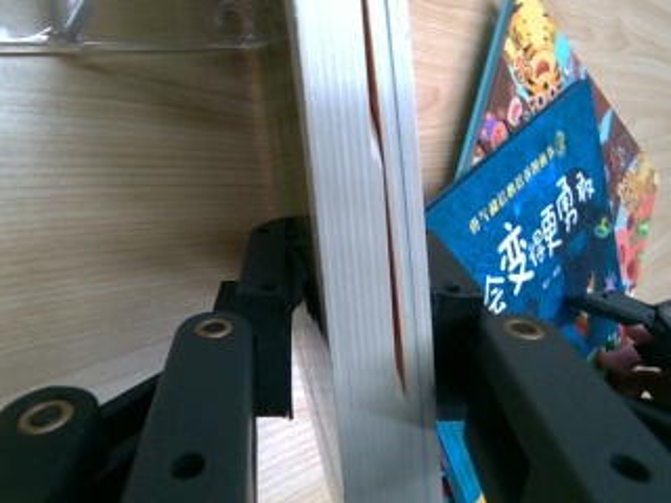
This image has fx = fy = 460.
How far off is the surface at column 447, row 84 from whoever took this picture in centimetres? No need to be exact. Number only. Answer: 25
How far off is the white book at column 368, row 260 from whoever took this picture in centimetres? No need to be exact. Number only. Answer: 7
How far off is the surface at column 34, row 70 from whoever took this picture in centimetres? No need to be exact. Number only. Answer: 13
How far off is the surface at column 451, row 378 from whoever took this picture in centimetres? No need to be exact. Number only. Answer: 9
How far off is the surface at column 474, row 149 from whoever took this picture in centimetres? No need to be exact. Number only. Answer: 24
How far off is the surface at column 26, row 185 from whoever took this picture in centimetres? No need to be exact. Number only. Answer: 13
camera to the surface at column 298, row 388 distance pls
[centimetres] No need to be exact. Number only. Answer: 20
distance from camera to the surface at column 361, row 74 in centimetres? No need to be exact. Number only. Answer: 7
